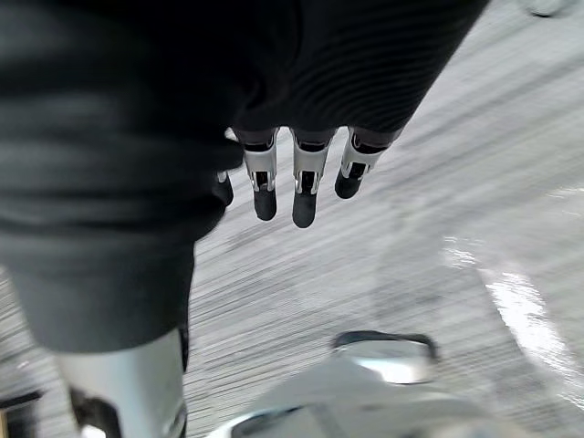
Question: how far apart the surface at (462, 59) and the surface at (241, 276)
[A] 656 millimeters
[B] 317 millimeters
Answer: [A] 656 millimeters

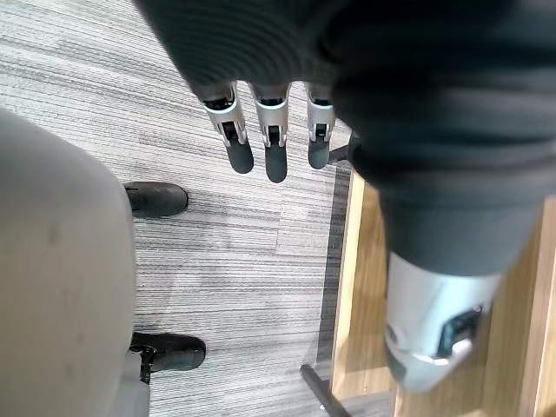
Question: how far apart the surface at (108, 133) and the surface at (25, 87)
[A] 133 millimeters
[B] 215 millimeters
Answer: [A] 133 millimeters

